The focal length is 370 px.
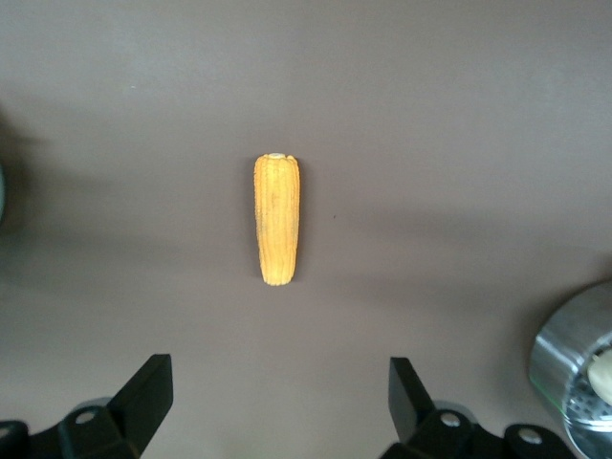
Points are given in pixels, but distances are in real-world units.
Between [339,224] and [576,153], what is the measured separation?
287 mm

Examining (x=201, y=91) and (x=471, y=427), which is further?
(x=201, y=91)

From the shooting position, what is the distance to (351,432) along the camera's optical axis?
1.795 ft

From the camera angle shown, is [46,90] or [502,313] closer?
[46,90]

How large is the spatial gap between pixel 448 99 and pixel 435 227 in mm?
149

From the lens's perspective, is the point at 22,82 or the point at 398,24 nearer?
the point at 398,24

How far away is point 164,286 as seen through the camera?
492 mm

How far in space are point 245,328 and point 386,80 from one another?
1.180 feet

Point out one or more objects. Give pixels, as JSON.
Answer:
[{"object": "steamer bowl", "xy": [579, 378]}]

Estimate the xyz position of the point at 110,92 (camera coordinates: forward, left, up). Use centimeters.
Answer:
(42.5, 23.0, 16.1)

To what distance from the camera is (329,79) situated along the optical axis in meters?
0.414

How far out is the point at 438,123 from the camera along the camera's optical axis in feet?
1.389

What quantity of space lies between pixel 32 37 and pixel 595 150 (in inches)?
25.73

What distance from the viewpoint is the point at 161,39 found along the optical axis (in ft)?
1.339

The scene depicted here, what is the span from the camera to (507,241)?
1.504 feet

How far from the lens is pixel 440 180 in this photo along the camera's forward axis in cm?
44.1

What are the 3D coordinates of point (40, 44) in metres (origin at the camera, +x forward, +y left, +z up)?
(0.414, 0.302, 0.210)

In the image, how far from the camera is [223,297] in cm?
49.3
